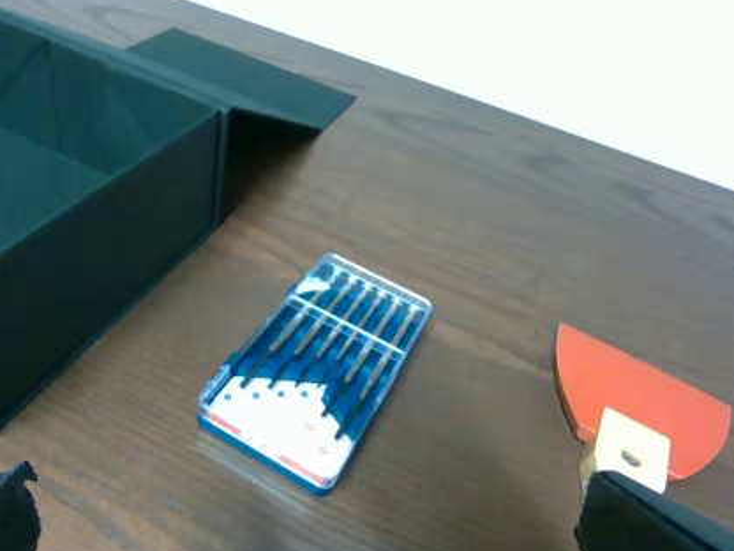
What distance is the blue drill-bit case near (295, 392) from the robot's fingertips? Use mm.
179
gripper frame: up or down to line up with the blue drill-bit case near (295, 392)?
down
